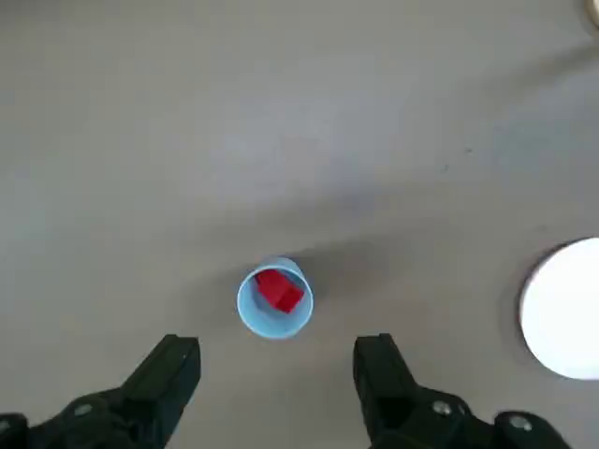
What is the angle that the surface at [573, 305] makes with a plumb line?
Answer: 89°
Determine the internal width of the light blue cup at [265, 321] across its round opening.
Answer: 2.8 in
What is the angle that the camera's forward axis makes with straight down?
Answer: 8°
